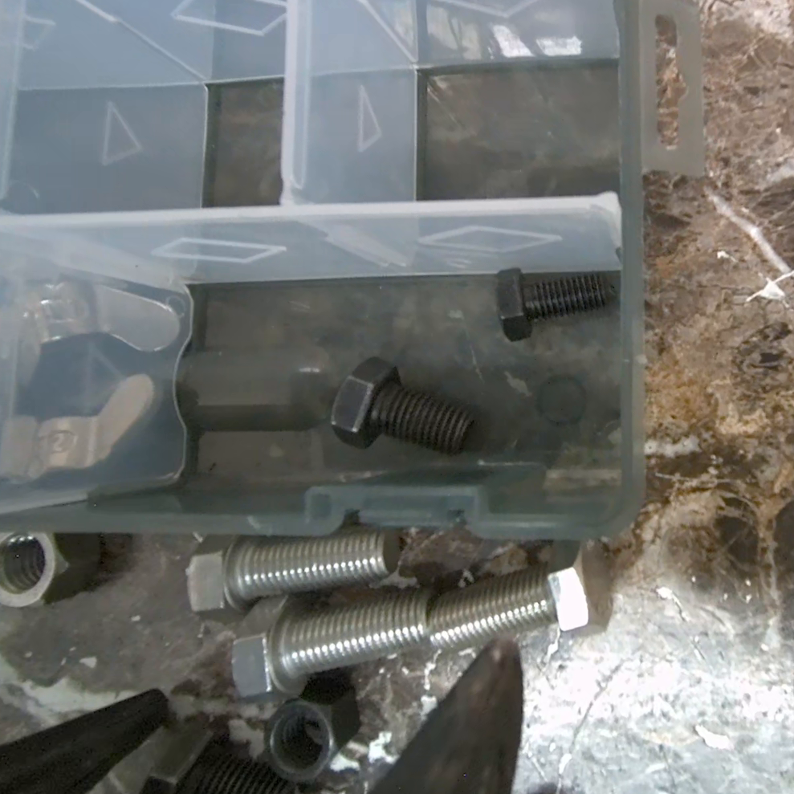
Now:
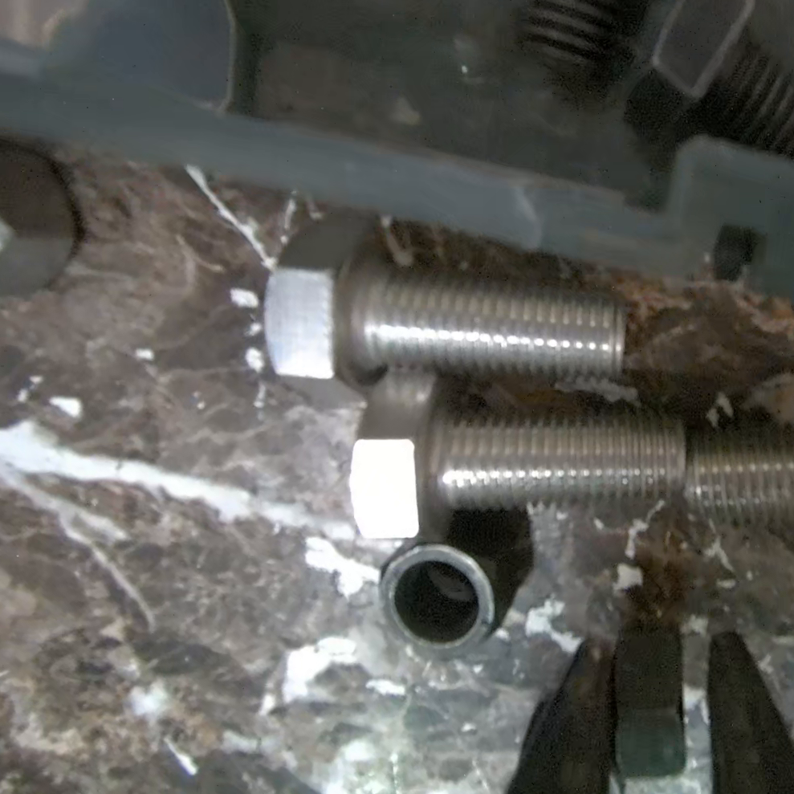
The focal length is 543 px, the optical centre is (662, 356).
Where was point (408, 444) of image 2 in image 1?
[262, 641]
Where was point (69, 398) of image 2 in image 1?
[90, 657]
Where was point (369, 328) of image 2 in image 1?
[243, 578]
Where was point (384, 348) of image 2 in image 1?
[252, 586]
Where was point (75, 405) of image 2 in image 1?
[94, 661]
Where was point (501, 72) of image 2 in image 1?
[322, 420]
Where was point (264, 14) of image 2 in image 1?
[201, 420]
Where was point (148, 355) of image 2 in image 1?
[137, 618]
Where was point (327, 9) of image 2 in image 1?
[233, 410]
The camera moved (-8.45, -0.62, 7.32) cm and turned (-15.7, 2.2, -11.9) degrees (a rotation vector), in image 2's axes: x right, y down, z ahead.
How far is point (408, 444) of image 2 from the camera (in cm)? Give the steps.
Match in image 1: (262, 641)
Lens distortion: small, but non-square pixels can throw off triangulation
Estimated depth ≈ 7.8 cm
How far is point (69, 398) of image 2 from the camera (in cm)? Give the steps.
Match in image 1: (90, 657)
Lens distortion: small, but non-square pixels can throw off triangulation
Estimated depth ≈ 10.2 cm
